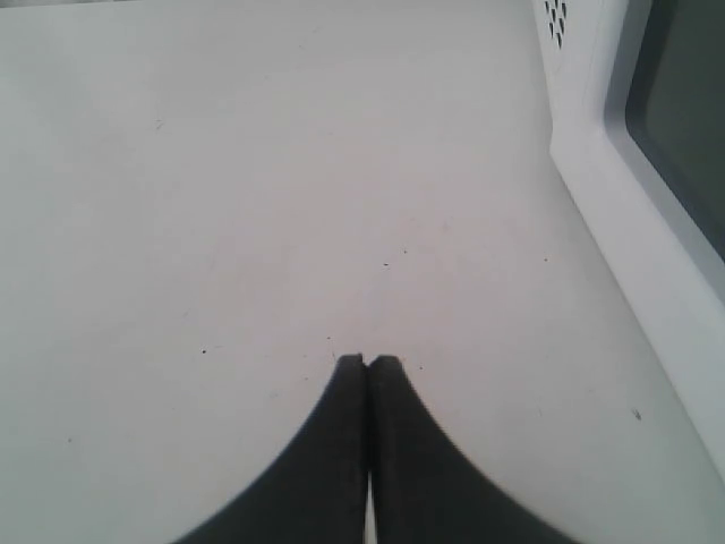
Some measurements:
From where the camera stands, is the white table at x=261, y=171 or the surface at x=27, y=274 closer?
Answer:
the surface at x=27, y=274
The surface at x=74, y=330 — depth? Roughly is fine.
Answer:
0.33 m
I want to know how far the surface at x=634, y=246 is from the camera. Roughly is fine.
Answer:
0.28 m
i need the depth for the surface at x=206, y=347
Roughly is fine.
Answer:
0.31 m
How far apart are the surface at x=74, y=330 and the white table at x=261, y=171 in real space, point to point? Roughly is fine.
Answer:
0.17 m
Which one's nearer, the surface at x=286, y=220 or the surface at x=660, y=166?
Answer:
the surface at x=660, y=166
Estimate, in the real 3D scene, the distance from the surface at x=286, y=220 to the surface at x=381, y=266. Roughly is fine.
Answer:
0.08 m
